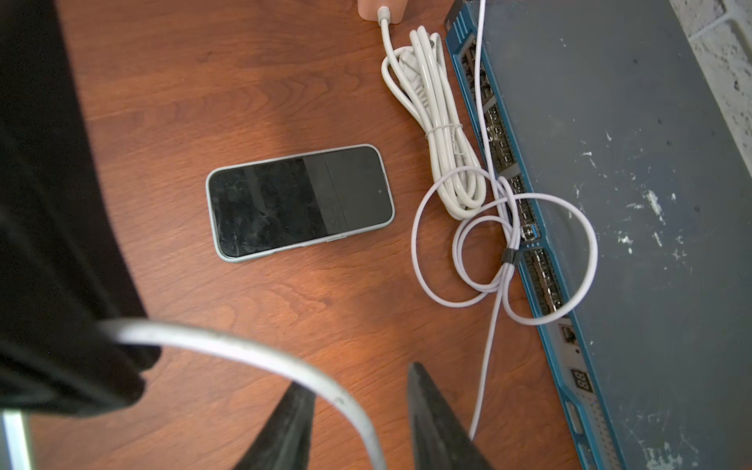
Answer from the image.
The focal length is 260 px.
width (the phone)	74 mm.
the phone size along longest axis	150 mm.
